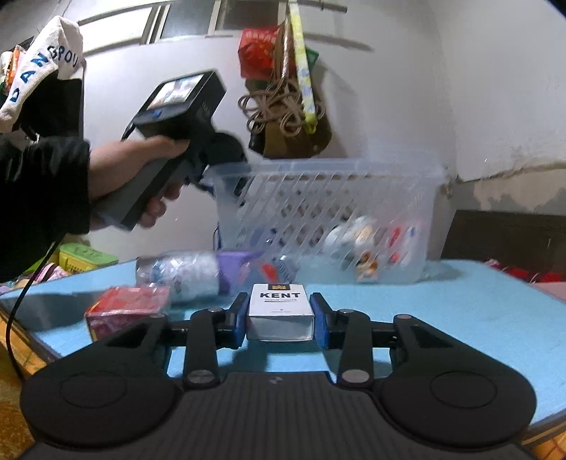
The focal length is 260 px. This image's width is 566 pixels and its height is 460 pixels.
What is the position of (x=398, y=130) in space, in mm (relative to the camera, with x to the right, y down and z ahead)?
(555, -492, 1072)

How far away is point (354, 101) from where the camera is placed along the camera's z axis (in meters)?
1.049

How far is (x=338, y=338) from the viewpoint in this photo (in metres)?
0.094

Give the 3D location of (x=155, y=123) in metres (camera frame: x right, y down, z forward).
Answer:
(-0.116, -0.105, 0.212)

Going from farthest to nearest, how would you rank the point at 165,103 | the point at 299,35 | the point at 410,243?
the point at 299,35
the point at 410,243
the point at 165,103

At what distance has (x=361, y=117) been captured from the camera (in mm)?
1056

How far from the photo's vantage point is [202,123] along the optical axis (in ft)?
0.738

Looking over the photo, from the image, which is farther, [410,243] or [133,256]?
[133,256]

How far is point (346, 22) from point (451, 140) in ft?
2.725

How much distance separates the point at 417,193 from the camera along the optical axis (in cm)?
24.2

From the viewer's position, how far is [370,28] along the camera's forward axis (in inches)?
40.31

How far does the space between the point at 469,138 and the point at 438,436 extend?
55.24 inches

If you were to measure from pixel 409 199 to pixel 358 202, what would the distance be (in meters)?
0.055

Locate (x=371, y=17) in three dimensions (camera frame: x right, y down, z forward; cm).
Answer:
(51.1, -121.1, 101.8)

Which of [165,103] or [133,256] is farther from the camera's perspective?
[133,256]

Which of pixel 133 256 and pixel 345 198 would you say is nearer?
pixel 345 198

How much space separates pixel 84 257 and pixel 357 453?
114.4cm

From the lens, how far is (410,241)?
257 mm

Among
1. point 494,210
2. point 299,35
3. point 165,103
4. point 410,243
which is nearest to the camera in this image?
point 165,103

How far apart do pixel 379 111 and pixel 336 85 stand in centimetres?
23.2

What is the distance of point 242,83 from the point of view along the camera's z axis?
99.9cm

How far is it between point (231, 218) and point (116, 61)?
1318mm

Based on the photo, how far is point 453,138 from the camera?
42.89 inches
